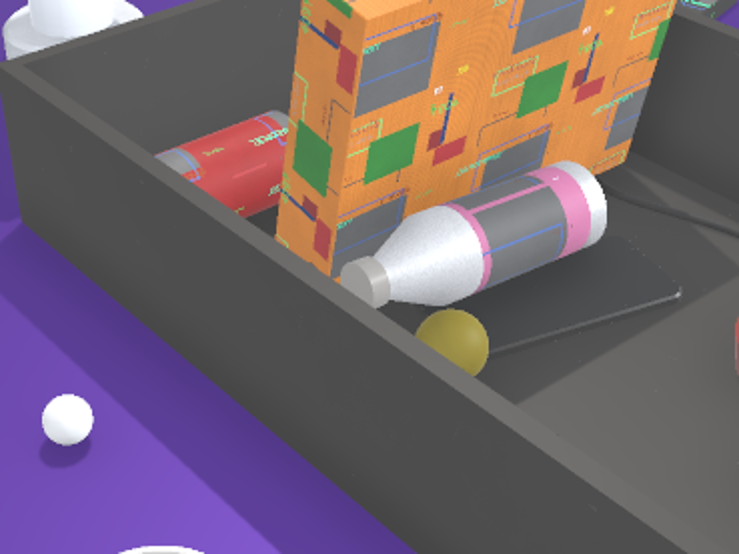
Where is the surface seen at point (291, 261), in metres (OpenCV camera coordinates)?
(-0.040, -0.008, 0.715)

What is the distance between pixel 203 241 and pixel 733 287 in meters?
0.347

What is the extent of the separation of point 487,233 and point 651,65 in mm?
210

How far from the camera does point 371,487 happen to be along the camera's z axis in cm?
72.4

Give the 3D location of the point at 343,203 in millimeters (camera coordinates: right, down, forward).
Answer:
(-15, -43, 819)

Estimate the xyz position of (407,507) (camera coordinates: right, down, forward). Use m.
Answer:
(0.019, 0.114, 0.703)

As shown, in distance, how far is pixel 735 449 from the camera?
77.3 centimetres

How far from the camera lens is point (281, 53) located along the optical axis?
41.03 inches

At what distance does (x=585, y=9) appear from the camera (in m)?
0.862

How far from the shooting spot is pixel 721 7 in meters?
1.243

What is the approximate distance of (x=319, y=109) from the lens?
0.797 metres

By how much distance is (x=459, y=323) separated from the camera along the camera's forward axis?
796mm

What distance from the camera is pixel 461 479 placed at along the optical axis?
2.148 feet

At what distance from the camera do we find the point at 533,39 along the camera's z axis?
845 mm
